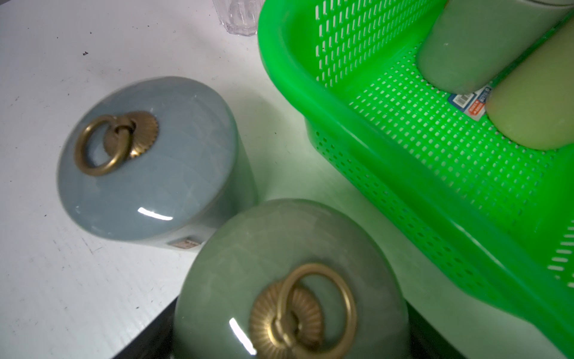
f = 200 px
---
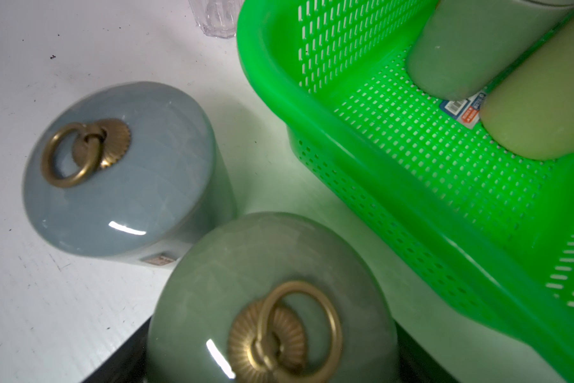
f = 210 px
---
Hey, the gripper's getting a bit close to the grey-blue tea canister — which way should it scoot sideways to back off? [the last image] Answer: Right
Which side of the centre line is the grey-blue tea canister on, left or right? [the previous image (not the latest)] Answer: Left
